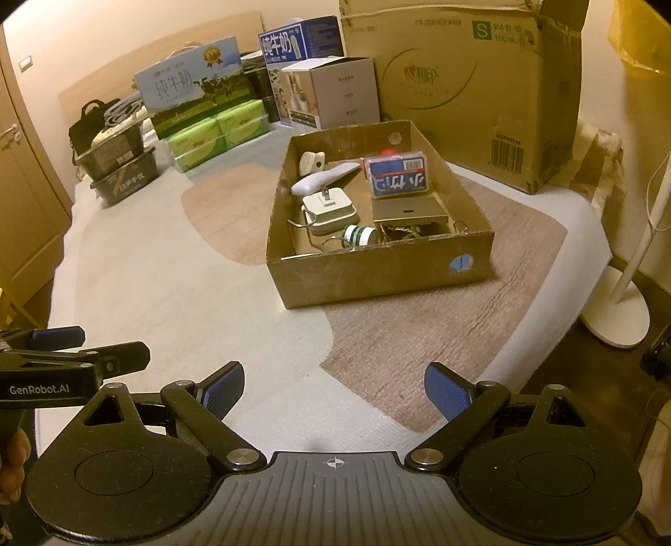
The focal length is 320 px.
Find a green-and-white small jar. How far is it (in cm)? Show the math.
Pixel: (360, 236)
Endpoints: (342, 235), (378, 239)
Size in pixels = sqrt((378 - 342)**2 + (239 - 235)**2) = 36 px
Real size ~ 4.0 cm
Depth = focal length * real size / size in pixels = 320 * 4.0 / 36 = 35.6 cm
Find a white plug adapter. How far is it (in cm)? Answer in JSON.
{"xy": [331, 212], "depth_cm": 37.3}
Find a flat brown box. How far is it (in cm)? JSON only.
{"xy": [411, 210], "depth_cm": 35.3}
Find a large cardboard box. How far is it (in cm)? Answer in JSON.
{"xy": [461, 84], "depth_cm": 35.8}
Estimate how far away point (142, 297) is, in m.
0.375
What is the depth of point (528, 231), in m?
0.331
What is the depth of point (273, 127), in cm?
76.3
